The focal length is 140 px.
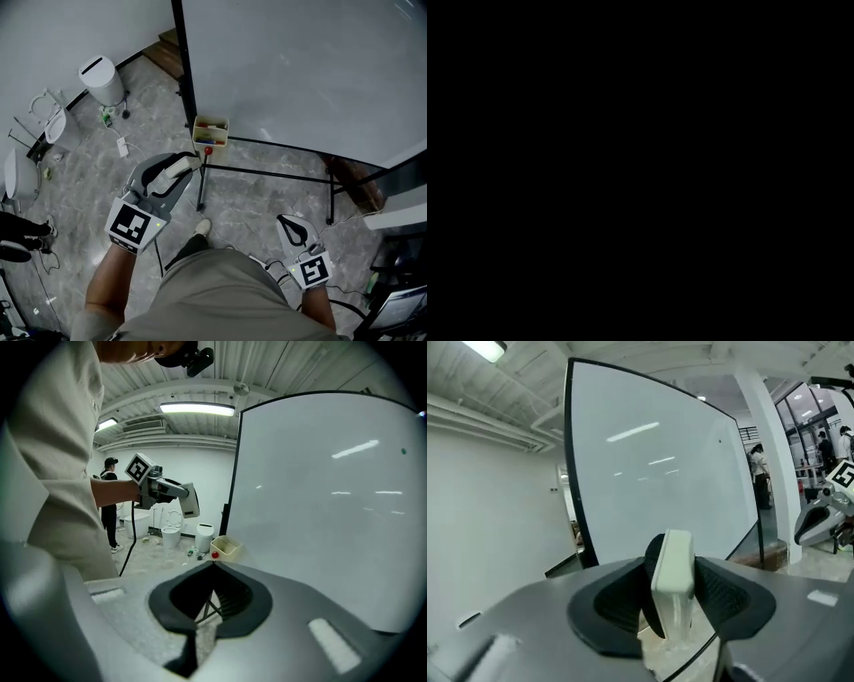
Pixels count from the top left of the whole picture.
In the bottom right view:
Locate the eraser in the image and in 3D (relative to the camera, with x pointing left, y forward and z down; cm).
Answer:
(673, 571), at (-2.0, 8.1, 3.9)

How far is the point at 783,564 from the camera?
3.430 feet

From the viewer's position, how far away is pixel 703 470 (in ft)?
1.757

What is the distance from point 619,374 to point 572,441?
1.054 ft

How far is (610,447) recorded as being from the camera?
35.0 cm

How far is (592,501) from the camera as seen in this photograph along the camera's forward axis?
0.332m

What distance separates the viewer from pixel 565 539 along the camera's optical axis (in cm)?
284.5

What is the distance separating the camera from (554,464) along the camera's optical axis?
281.5 cm

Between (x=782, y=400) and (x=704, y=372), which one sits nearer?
(x=704, y=372)

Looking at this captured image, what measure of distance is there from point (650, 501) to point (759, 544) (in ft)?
3.913

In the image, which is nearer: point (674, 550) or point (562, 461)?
point (674, 550)

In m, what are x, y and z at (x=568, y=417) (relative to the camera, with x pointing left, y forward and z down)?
(0.198, 0.294, -0.233)

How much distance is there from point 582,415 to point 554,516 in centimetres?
287.3

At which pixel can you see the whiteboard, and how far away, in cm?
(652, 471), 41.3 cm

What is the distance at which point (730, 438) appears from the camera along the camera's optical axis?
702mm

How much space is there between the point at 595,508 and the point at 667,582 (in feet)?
0.958

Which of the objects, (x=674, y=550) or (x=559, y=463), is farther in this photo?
(x=559, y=463)

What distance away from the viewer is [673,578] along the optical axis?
0.255 feet

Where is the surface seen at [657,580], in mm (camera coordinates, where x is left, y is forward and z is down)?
(-9, 79, 42)
